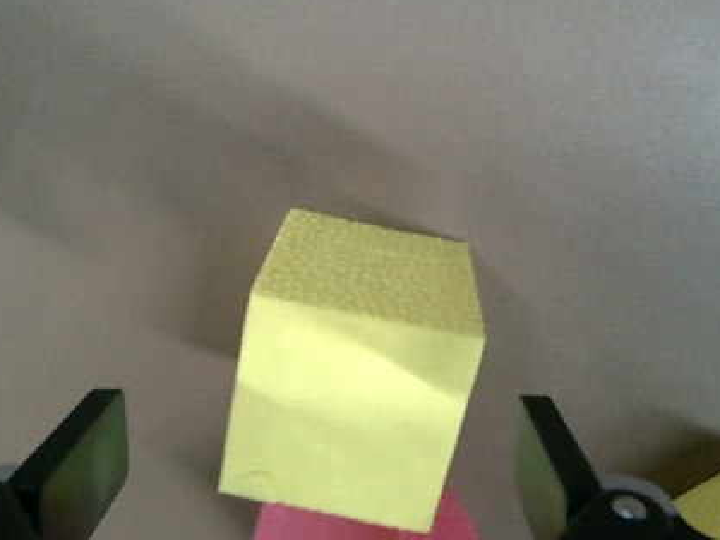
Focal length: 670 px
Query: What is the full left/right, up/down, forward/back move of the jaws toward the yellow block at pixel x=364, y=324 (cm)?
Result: Right: 1.0 cm / up: 2.5 cm / forward: 0.3 cm
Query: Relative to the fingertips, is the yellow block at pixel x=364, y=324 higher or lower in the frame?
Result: Higher
